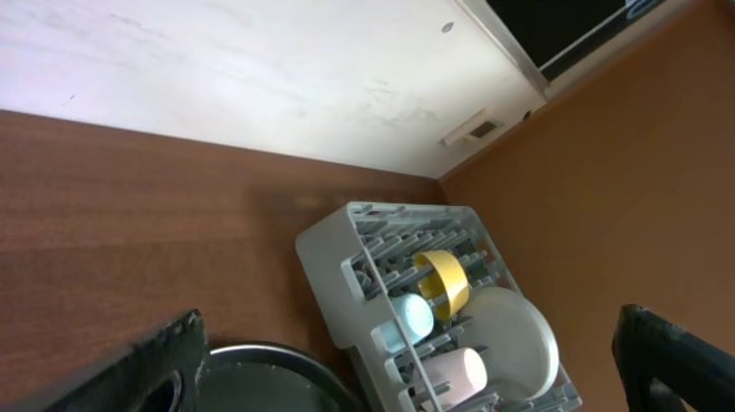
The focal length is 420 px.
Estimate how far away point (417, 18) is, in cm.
55.2
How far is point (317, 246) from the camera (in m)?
0.575
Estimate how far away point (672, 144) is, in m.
0.917
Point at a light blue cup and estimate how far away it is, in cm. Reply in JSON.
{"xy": [414, 310], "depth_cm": 54.4}
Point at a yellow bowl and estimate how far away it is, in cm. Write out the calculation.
Pixel: (445, 282)
Endpoints: (424, 252), (458, 308)
Size in the image = √((458 - 424)² + (308 - 252)²) = 66 px
Actual size ≈ 10.3 cm
Distance from the camera = focal length × actual size / size in the image = 420 × 10.3 / 66 = 65.5 cm
